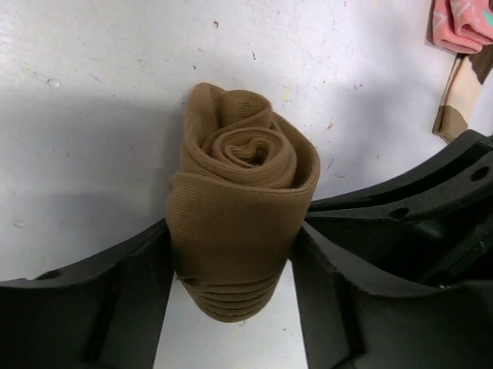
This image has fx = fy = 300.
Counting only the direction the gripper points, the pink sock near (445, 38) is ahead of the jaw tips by 6.7 in.
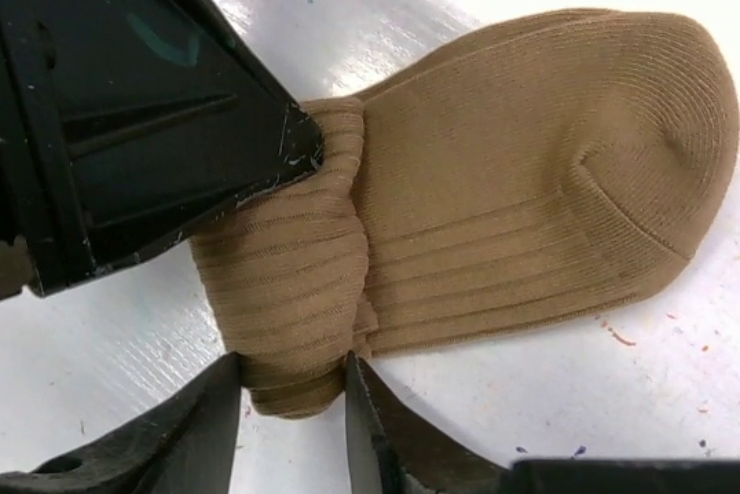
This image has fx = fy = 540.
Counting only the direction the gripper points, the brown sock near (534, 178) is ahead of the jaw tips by 1.5 in.
